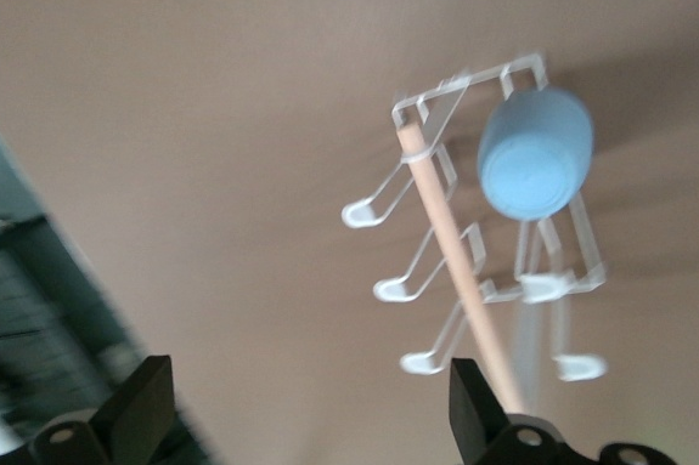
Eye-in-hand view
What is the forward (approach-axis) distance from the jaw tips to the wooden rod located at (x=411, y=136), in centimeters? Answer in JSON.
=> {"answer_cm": 11.6}
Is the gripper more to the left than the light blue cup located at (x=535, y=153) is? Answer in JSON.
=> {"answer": true}
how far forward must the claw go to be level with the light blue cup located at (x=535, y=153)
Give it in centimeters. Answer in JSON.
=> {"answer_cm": 10.1}
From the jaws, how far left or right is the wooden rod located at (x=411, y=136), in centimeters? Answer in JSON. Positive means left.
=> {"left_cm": -5.1}
